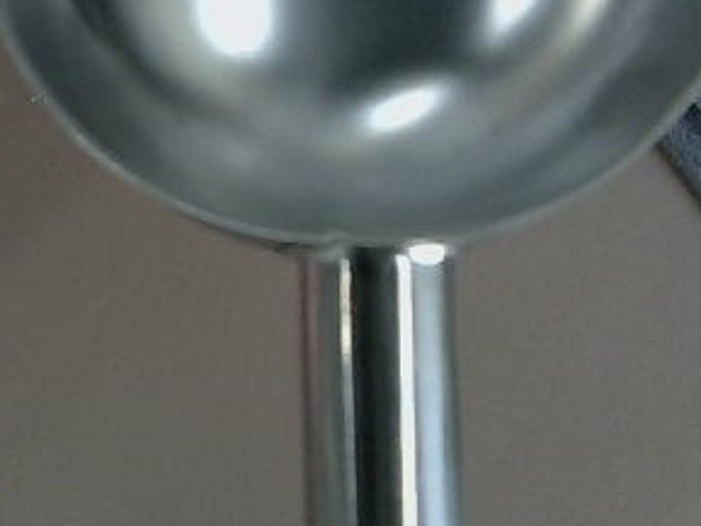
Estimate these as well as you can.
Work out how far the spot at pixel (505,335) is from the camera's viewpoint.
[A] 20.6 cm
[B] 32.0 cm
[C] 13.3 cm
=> [B] 32.0 cm
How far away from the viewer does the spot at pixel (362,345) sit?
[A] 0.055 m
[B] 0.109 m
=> [B] 0.109 m
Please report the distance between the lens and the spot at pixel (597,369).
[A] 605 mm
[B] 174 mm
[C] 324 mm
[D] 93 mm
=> [C] 324 mm
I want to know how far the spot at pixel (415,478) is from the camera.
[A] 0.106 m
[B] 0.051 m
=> [A] 0.106 m
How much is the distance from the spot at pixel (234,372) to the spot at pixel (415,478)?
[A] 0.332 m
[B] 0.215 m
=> [B] 0.215 m
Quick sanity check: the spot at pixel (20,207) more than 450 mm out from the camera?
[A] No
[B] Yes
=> [A] No
